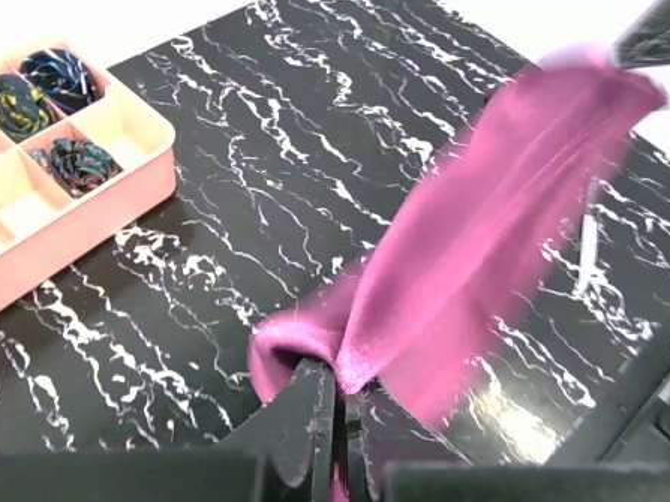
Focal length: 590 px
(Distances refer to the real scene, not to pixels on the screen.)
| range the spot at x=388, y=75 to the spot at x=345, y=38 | 9 centimetres |
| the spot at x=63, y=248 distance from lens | 58 centimetres |
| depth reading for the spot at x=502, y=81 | 82 centimetres |
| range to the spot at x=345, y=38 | 85 centimetres |
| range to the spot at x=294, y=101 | 77 centimetres |
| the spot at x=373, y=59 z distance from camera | 83 centimetres |
